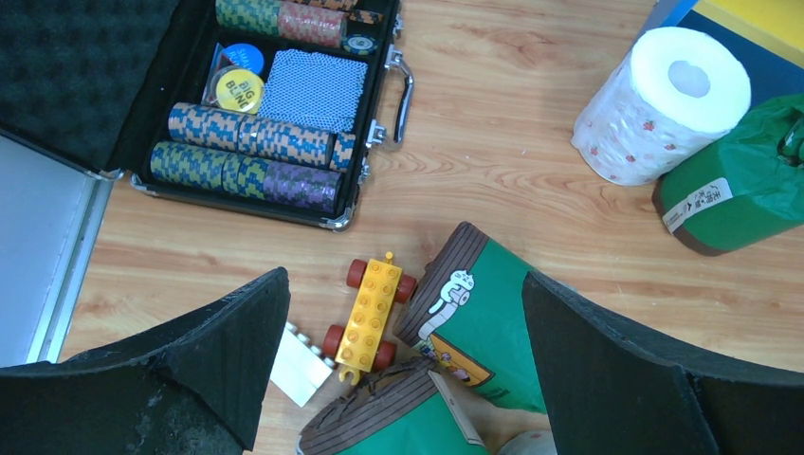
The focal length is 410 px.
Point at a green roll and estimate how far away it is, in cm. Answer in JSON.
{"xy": [729, 196], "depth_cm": 33.7}
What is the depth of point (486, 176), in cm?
44.1
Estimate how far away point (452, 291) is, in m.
0.299
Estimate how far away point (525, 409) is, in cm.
31.0
